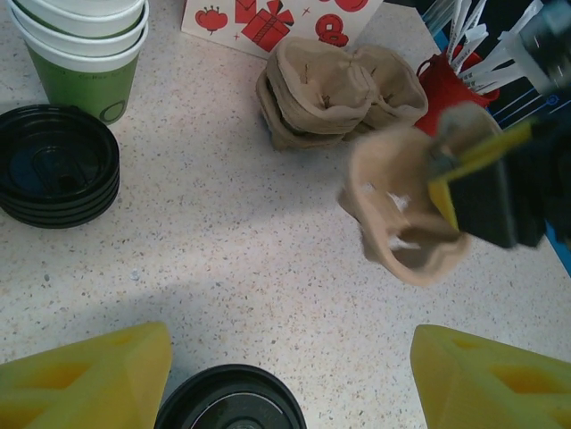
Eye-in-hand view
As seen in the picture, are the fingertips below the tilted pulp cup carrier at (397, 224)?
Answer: Yes.
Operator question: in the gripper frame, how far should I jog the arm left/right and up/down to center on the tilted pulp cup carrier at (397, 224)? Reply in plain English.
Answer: In the gripper's frame, pointing the fingers straight at the tilted pulp cup carrier at (397, 224) calls for a shift of 8.2 cm to the right and 5.6 cm down.
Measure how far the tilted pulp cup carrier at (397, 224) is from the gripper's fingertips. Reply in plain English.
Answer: Right now, the tilted pulp cup carrier at (397, 224) is 19.5 cm from the gripper tips.
